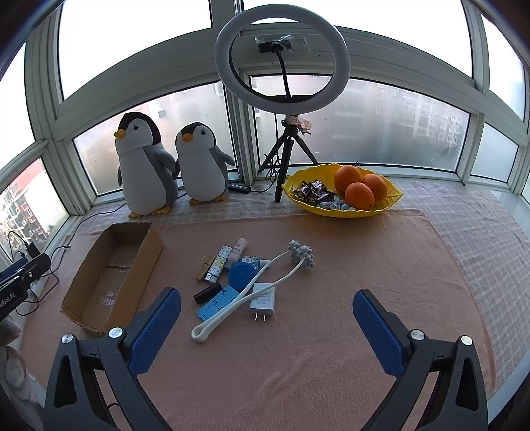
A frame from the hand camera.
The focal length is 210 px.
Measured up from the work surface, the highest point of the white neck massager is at 1.8 inches.
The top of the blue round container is 1.0 inches above the work surface.
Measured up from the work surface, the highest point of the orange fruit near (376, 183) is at 2.8 inches.
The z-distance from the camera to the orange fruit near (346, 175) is 18.6 inches.
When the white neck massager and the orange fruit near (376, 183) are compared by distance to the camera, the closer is the white neck massager.
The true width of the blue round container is 2.0 inches.
